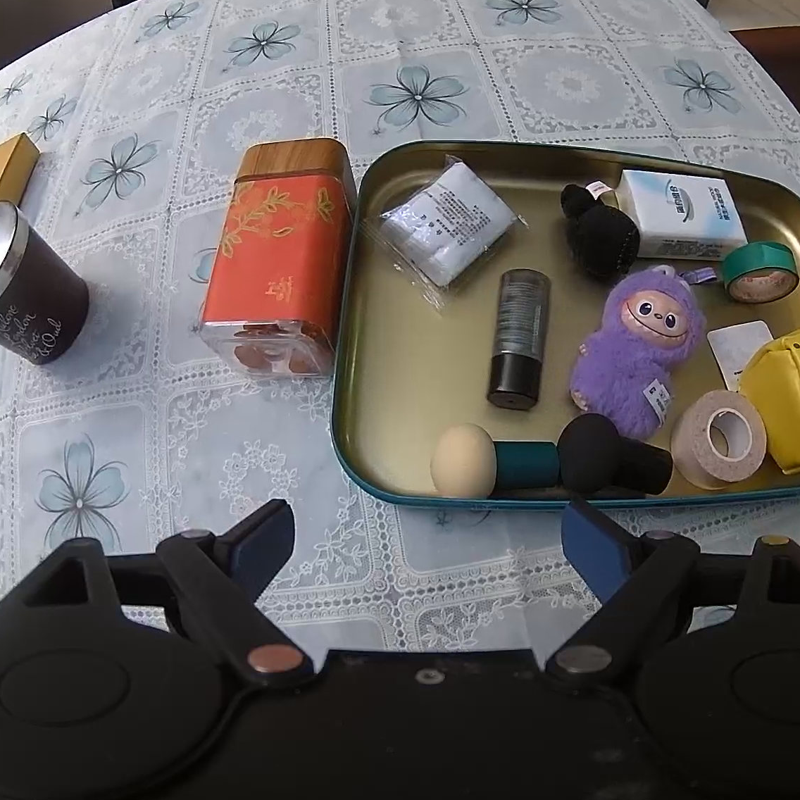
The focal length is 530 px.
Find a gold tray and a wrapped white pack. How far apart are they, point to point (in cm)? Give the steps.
Gold tray: at (420, 369), depth: about 28.2 cm
Wrapped white pack: at (448, 220), depth: about 28.1 cm
Gap across the image: about 8.3 cm
Depth gap = 28.2 - 28.1 = 0.1 cm
Distance = sqrt(gap across the image^2 + depth gap^2) = sqrt(8.3^2 + 0.1^2) = 8.3 cm
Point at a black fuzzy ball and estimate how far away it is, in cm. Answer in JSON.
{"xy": [599, 231], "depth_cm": 27.3}
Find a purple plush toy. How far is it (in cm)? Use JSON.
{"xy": [641, 346], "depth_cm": 25.1}
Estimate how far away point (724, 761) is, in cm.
3.8
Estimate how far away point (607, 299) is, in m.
0.271
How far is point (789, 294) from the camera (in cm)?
29.0
